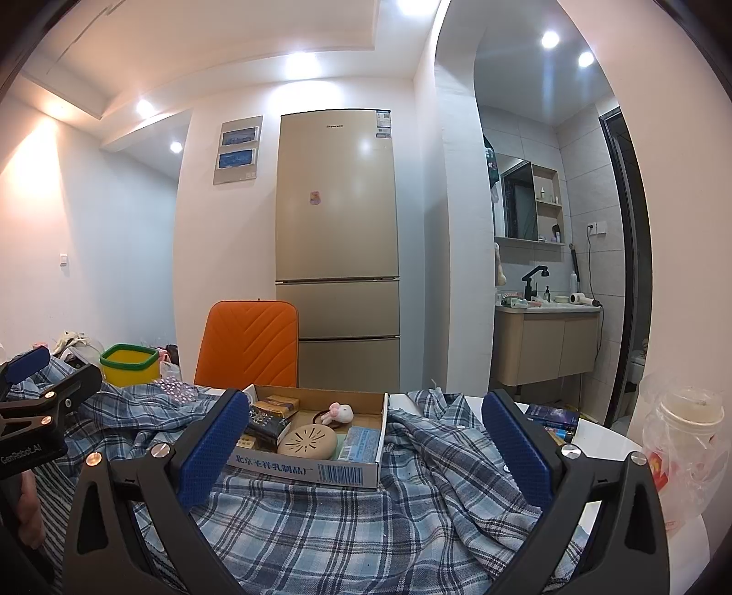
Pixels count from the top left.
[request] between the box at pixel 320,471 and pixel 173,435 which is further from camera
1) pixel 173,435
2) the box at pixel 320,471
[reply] 1
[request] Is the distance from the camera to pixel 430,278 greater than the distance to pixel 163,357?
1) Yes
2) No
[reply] 2
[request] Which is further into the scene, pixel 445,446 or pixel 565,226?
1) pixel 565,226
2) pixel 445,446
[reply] 1
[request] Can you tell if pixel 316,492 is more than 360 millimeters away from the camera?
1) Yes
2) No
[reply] 2
